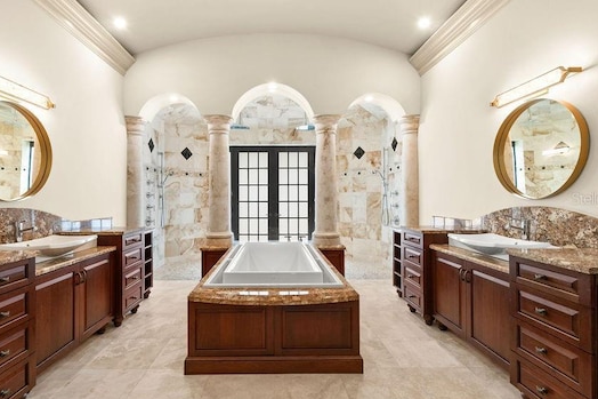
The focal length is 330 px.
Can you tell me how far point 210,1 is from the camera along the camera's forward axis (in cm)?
342

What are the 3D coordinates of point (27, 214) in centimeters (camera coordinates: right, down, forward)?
(-225, 12, 256)

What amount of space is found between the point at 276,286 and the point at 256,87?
2.88 metres

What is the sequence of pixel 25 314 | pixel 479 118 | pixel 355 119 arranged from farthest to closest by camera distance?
pixel 355 119 > pixel 479 118 > pixel 25 314

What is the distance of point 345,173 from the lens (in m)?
6.59

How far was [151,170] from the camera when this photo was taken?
18.6 feet

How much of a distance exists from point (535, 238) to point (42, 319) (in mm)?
3559

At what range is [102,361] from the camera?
2.35m

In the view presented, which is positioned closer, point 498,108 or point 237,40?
point 498,108

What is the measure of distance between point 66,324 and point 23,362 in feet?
1.85

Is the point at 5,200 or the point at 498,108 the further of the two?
the point at 498,108

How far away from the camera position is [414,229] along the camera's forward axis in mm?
3545

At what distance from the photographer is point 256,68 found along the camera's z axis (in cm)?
427

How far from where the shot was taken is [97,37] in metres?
3.45

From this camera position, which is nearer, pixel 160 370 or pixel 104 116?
pixel 160 370

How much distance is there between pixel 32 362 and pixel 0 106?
1841 millimetres

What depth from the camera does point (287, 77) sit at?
430cm

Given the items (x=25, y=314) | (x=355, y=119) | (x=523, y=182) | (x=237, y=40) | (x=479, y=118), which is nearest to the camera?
(x=25, y=314)

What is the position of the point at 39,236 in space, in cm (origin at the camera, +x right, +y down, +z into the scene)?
(-222, 31, 266)

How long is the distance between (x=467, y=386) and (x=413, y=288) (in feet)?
4.36

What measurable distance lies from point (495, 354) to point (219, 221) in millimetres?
3236

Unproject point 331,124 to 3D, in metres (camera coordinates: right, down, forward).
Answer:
(0.41, -1.01, 4.47)

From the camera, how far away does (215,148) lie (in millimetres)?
4423
